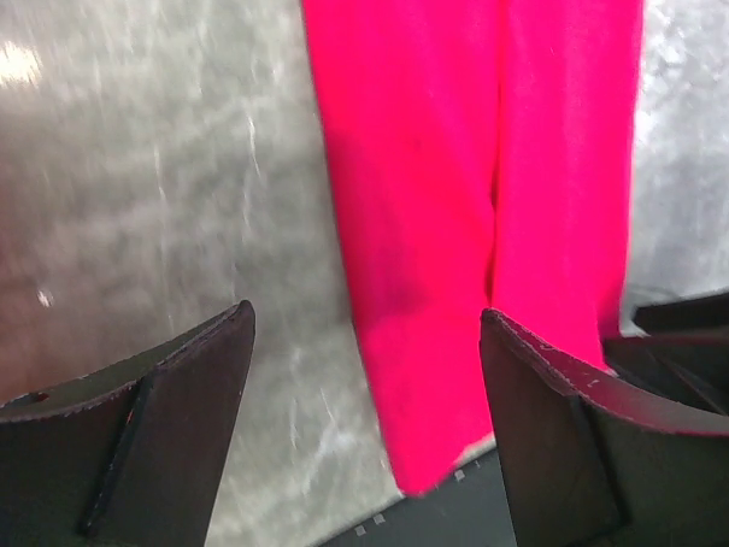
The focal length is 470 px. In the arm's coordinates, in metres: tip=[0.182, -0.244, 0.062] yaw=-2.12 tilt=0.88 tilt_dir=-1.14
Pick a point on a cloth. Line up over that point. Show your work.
Cloth: at (477, 89)
Where the gripper would land: (299, 283)
Gap right in the image ≈ 0.083 m
Gap up in the image ≈ 0.083 m
Image right, in the arm's axes = (cos(yaw), sin(yaw)) = (cos(-2.12), sin(-2.12)) = (-0.522, -0.853)
Image up, in the arm's axes = (-sin(yaw), cos(yaw)) = (0.853, -0.522)
Move = gap right * image right + gap up * image up = 0.083 * (-0.522, -0.853) + 0.083 * (0.853, -0.522) = (0.027, -0.114) m
New position = tip + move = (0.182, -0.244) + (0.027, -0.114) = (0.209, -0.358) m
Distance to move = sqrt(0.027^2 + (-0.114)^2) = 0.117 m
Lined up before the move (within 0.02 m)? 0.117 >= 0.02, so no
